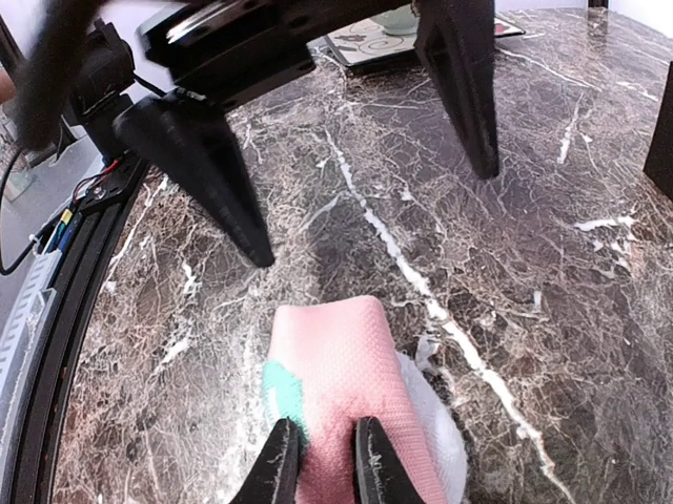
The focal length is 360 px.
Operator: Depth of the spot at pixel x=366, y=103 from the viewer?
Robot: ~28 cm
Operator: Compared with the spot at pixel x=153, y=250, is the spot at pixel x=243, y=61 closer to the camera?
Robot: Yes
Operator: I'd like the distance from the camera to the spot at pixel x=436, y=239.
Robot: ~17 cm
